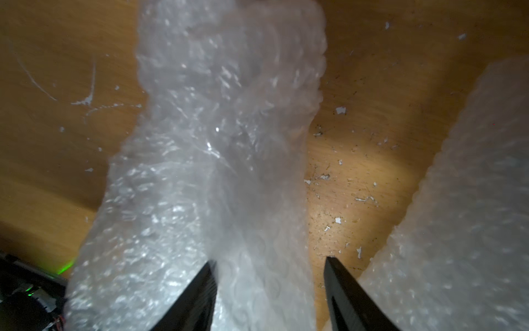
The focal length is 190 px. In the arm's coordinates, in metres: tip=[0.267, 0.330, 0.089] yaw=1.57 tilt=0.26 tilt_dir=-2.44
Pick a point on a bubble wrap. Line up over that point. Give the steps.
Bubble wrap: pixel (447, 277)
Going straight down, the gripper lands at: (282, 198)
Error right in the picture: about 0.089 m
Error up in the picture: about -0.001 m
Picture right, in the arm's axes = (cos(yaw), sin(yaw)) = (cos(1.57), sin(1.57)) = (0.001, 1.000)
Picture up, in the arm's axes = (-sin(yaw), cos(yaw)) = (-1.000, 0.001)
Move = error right * picture right + error up * picture up = 0.089 * (0.001, 1.000) + (-0.001) * (-1.000, 0.001) = (0.001, 0.089) m
Goal = tip + move = (0.267, 0.330) + (0.001, 0.089) = (0.268, 0.419) m
Distance to move = sqrt(0.001^2 + 0.089^2) = 0.089 m
Lined up before moving (within 0.02 m)? 0.089 >= 0.02, so no
